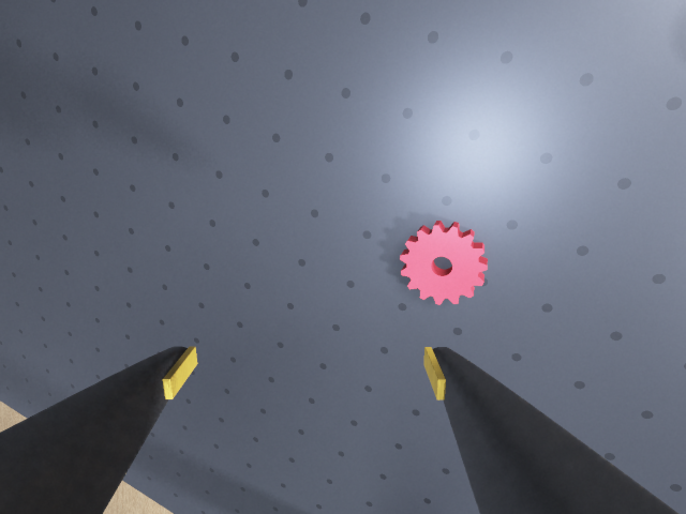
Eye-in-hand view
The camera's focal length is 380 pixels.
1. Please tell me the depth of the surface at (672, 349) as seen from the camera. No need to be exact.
Approx. 186 mm.
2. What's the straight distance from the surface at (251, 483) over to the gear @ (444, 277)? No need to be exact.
Approx. 273 mm.
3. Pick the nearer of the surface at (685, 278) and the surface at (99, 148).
The surface at (685, 278).
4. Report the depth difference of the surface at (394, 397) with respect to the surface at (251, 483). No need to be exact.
Approx. -87 mm.
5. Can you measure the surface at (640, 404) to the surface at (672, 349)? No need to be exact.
Approx. 35 mm.
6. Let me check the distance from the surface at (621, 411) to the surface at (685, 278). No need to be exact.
Approx. 80 mm.
